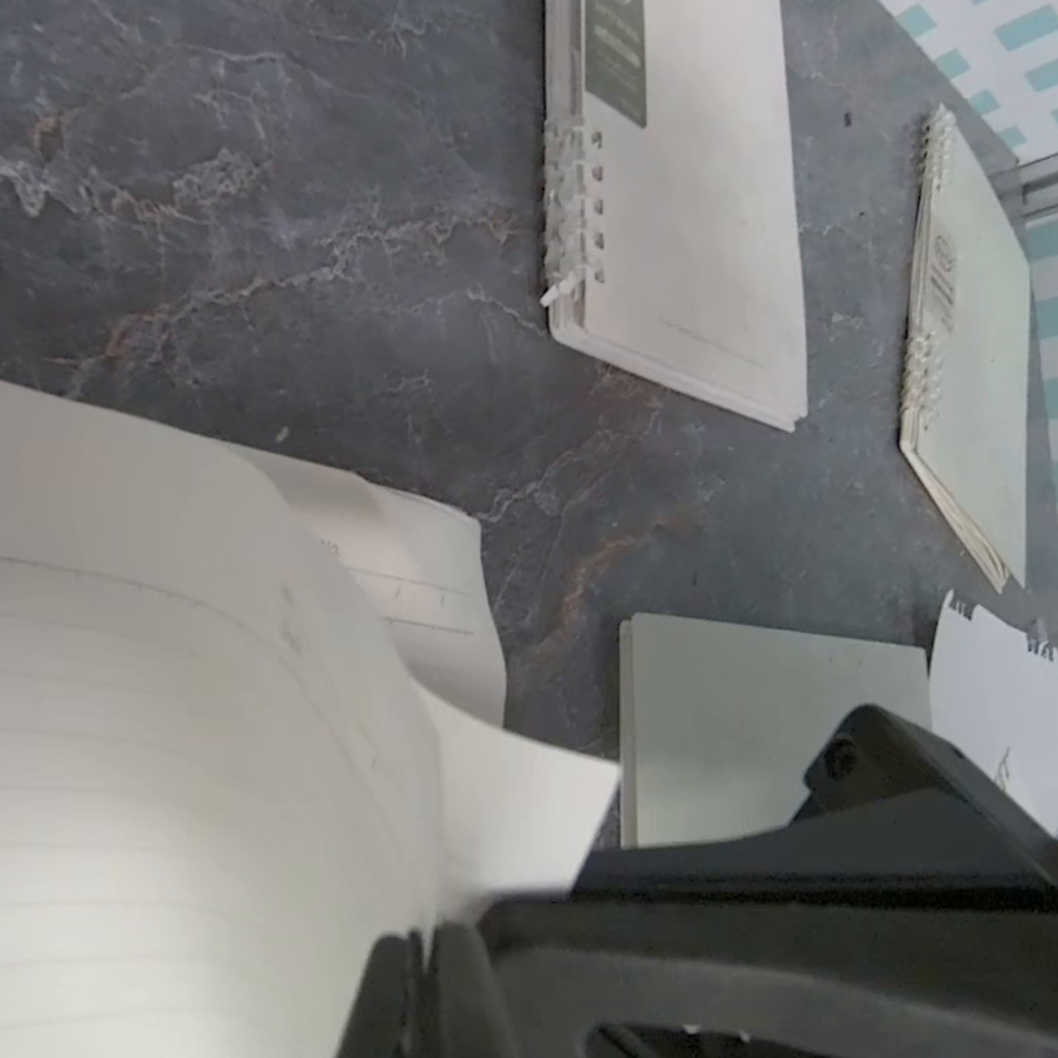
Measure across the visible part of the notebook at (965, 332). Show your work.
Real size ≈ 22.4 cm
Edge pixels: (961, 541), (970, 149)
Size in the image = √((970 − 961)² + (541 − 149)²) = 392 px
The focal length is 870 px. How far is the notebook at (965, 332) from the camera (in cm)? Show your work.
Depth = focal length × real size ÷ size in the image = 870 × 22.4 ÷ 392 = 49.7 cm
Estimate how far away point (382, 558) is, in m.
0.197
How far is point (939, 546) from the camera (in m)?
0.427
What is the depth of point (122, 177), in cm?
16.9
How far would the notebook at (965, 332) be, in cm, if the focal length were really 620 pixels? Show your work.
Depth = focal length × real size ÷ size in the image = 620 × 22.4 ÷ 392 = 35.4 cm
